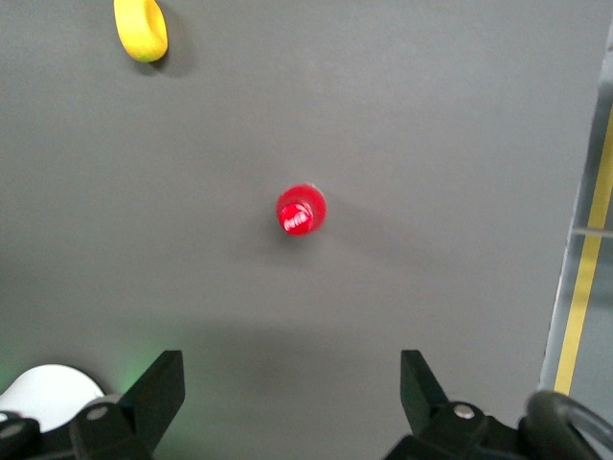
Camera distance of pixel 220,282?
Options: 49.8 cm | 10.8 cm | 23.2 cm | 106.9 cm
49.8 cm
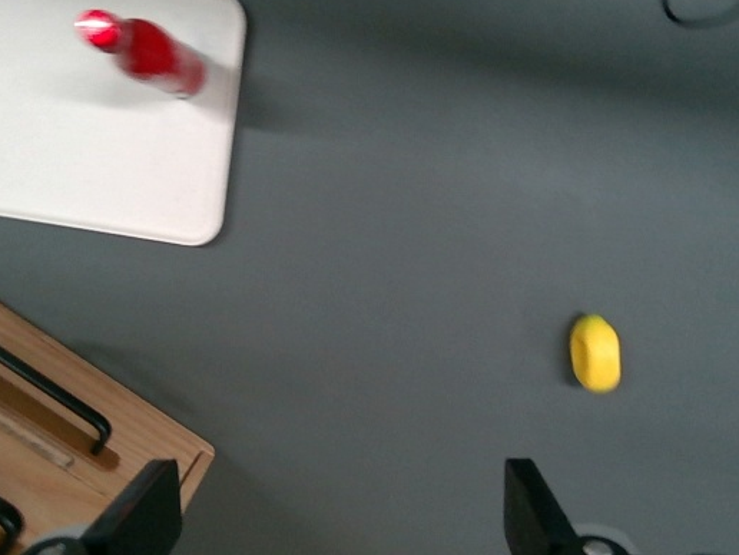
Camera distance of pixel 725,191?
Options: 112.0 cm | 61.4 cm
61.4 cm
